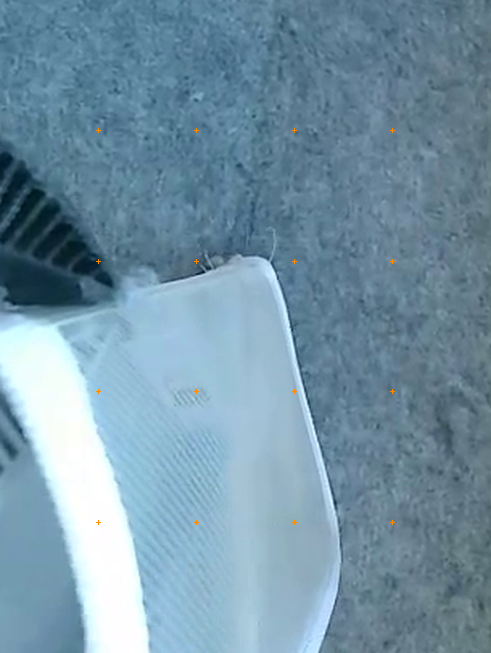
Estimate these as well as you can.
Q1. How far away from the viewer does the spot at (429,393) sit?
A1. approx. 32.3 cm

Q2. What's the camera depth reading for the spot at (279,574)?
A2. approx. 26.4 cm

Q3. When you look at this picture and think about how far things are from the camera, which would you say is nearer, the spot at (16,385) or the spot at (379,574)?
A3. the spot at (16,385)

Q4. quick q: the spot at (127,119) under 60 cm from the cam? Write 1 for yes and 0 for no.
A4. 1

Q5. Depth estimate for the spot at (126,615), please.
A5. approx. 9.9 cm

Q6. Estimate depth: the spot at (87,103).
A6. approx. 28.7 cm

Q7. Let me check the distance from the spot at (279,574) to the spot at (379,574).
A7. approx. 5.8 cm

